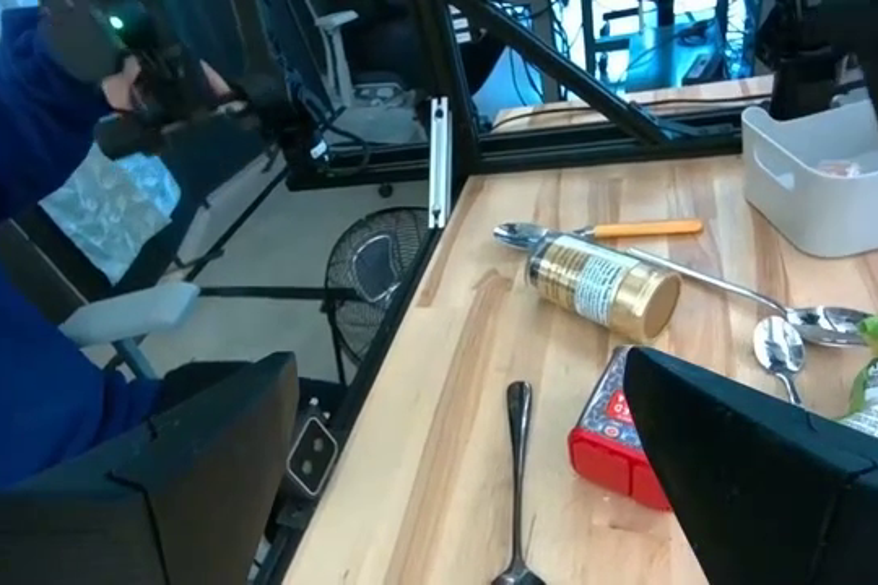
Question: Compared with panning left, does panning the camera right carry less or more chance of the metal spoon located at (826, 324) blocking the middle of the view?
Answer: More.

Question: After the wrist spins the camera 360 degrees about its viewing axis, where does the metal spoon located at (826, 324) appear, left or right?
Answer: Right.

